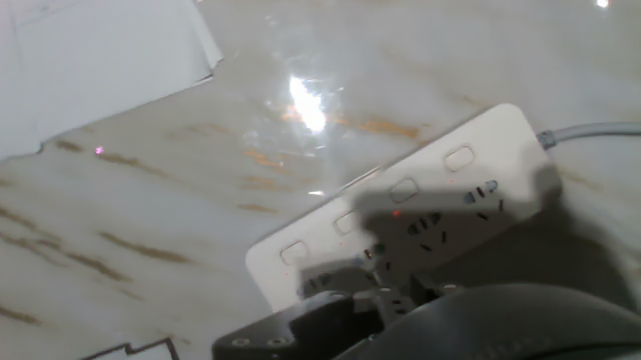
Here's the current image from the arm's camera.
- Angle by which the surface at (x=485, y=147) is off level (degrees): 1
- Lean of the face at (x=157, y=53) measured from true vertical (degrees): 89
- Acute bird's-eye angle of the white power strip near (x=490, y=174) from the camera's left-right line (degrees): 28
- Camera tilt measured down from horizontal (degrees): 85
